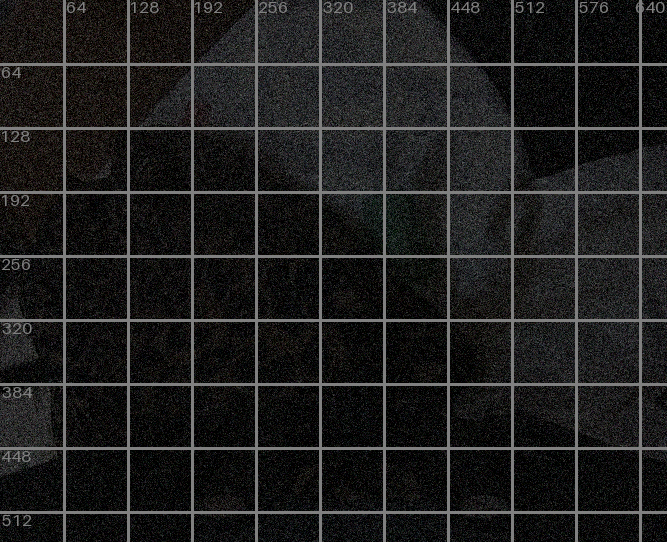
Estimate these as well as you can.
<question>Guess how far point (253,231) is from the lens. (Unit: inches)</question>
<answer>approximately 8.1 inches</answer>
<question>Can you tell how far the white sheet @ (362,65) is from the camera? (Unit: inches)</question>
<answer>approximately 9.3 inches</answer>
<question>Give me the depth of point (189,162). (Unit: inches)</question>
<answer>approximately 10.9 inches</answer>
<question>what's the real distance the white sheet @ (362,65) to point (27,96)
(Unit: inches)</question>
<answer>approximately 17.2 inches</answer>
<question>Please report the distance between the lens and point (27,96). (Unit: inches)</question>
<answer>approximately 16.1 inches</answer>
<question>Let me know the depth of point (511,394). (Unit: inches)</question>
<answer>approximately 5.3 inches</answer>
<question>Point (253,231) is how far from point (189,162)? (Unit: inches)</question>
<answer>approximately 4.2 inches</answer>
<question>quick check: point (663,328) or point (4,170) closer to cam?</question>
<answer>point (663,328)</answer>
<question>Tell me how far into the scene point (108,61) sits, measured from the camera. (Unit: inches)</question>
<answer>approximately 15.2 inches</answer>
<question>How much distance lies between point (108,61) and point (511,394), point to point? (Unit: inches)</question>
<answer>approximately 18.5 inches</answer>
